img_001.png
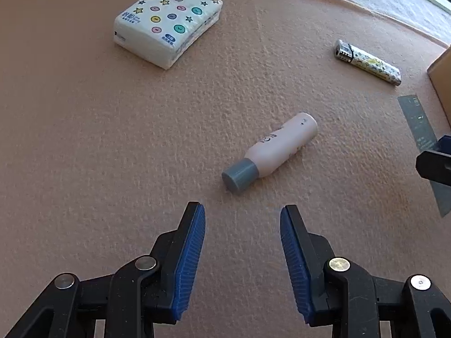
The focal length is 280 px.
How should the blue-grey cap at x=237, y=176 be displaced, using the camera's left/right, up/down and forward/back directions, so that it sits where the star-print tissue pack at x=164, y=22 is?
Left 2.0 in; up 4.0 in; forward 0.9 in

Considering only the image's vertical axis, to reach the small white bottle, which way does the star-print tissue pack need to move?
Down

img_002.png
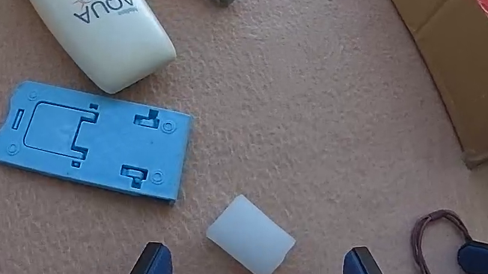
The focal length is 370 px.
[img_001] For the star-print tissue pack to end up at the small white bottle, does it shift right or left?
Right

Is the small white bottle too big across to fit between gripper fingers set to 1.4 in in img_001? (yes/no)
No

